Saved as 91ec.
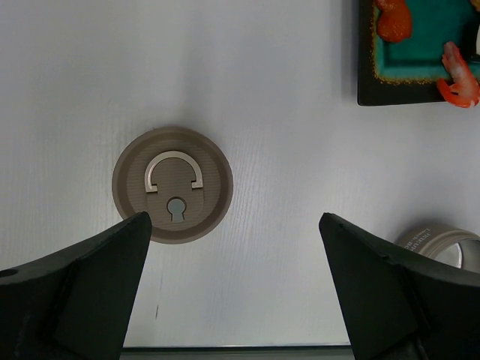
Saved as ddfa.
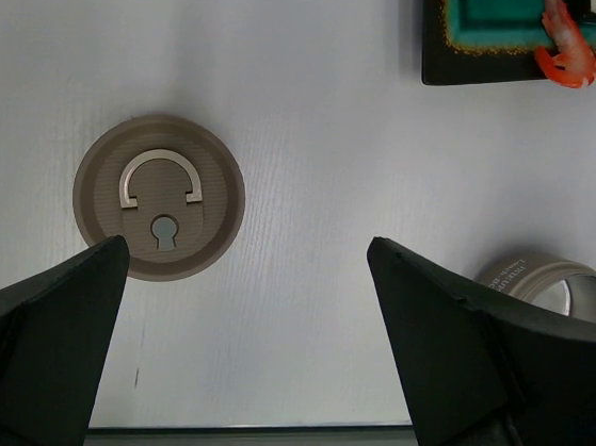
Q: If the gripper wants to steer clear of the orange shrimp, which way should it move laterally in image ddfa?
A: Left.
